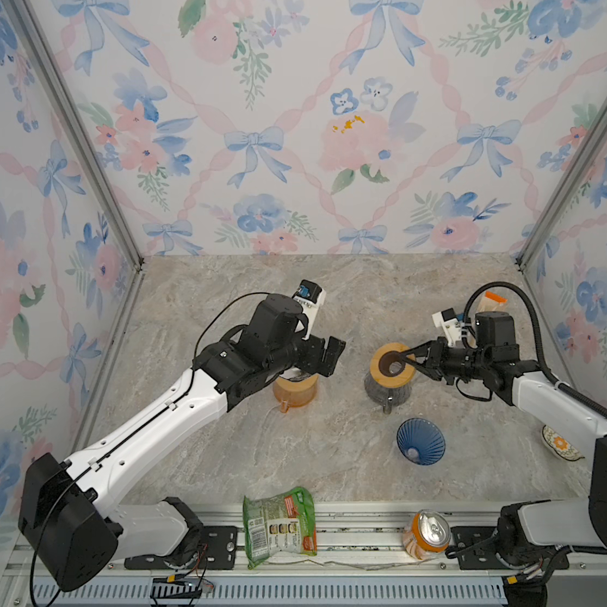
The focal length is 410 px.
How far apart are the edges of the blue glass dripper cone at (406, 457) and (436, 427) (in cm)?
9.9
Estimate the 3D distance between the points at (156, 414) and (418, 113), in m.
0.846
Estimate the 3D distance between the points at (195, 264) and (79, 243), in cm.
32.5
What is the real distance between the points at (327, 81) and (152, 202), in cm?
55.9
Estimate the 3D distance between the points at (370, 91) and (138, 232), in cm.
74.3
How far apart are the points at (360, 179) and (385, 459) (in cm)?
68.4
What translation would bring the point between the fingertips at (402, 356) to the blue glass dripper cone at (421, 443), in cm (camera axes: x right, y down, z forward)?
3.6, 17.8, -1.6
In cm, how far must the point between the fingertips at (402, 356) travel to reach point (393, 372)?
3.9
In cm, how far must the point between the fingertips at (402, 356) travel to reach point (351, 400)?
17.2
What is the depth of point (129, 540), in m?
0.517
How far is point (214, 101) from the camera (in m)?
0.909
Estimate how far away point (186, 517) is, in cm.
65.3
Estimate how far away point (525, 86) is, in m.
0.884
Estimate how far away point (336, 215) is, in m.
1.155
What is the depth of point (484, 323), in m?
0.724
